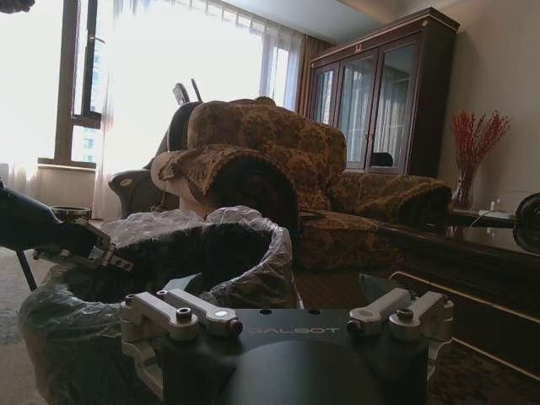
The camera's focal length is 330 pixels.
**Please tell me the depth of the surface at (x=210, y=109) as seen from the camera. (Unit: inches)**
62.0 in.

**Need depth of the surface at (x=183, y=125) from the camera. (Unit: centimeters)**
170.7 cm.

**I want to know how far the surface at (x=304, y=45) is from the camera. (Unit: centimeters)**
392.8 cm.

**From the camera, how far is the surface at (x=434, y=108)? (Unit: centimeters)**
277.0 cm.

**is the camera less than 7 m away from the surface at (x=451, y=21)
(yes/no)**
Yes.

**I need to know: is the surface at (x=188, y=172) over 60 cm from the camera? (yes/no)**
Yes.

